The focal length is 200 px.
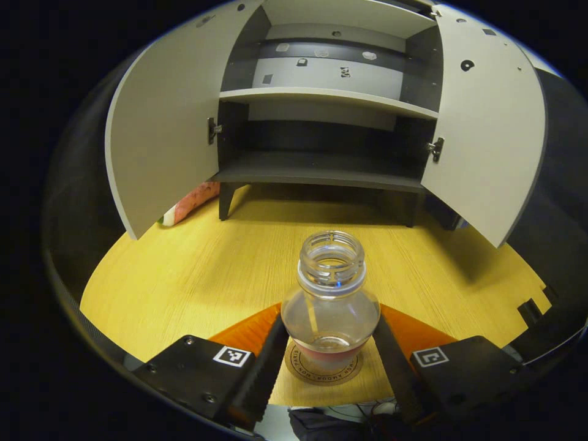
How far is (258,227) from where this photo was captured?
38.9 centimetres

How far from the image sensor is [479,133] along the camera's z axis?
165 millimetres

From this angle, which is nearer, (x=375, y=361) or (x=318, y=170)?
(x=375, y=361)

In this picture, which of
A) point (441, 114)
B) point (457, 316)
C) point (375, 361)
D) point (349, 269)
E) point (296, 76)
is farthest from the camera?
point (296, 76)

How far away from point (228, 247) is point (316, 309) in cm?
27.0

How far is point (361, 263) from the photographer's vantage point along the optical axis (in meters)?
0.086

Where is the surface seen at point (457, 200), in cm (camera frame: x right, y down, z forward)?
(26.0, -3.9, 23.4)

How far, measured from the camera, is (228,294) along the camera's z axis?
251mm

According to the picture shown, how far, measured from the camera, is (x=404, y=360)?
0.188 ft

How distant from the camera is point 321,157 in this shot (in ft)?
1.604

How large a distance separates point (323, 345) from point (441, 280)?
28.5 centimetres

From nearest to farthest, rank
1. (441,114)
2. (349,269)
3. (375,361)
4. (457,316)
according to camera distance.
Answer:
1. (349,269)
2. (375,361)
3. (457,316)
4. (441,114)

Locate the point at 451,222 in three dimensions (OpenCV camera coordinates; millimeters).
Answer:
(367, 3, 351)

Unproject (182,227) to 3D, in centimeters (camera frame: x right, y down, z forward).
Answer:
(-25.1, 1.6, 38.5)

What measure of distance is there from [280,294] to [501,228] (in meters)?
0.321

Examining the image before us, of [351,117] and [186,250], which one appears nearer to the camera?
[186,250]

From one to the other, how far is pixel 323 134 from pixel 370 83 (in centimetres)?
26.4

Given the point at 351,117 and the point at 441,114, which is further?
the point at 351,117

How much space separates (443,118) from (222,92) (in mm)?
432

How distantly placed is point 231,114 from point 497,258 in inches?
29.67

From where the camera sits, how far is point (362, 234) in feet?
1.217

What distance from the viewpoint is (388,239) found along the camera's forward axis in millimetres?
357

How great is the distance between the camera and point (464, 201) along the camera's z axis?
0.218 m
